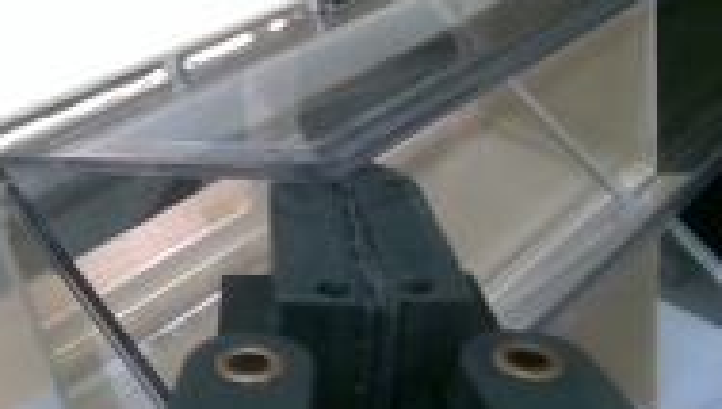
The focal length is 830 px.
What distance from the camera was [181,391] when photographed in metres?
0.068

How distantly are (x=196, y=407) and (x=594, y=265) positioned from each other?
15.1cm

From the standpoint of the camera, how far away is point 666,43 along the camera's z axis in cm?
31.3

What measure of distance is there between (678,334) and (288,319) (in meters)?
0.338

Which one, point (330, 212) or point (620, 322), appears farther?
point (620, 322)

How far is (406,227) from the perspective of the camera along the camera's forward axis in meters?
0.098

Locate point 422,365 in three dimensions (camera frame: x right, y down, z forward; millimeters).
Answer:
(6, 16, 83)

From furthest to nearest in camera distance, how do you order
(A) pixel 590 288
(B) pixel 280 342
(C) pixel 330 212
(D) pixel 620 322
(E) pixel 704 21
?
(D) pixel 620 322, (E) pixel 704 21, (A) pixel 590 288, (C) pixel 330 212, (B) pixel 280 342

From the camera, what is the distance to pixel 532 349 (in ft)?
0.251

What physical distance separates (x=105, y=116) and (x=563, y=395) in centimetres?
11.2

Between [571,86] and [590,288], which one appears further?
[571,86]

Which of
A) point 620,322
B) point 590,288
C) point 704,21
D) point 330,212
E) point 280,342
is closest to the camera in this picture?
point 280,342

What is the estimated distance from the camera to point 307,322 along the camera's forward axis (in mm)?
81

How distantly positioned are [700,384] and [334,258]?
342mm

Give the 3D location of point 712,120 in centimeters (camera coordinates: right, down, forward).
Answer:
(10.7, -2.6, 27.1)

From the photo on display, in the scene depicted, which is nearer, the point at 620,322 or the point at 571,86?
the point at 571,86

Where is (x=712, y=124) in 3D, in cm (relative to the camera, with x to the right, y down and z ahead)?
(10.5, -2.5, 26.6)

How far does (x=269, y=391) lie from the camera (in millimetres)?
69

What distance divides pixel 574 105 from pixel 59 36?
204mm

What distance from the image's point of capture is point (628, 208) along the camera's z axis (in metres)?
0.224

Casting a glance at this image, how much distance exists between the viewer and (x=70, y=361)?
0.162 metres

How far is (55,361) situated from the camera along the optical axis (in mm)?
161
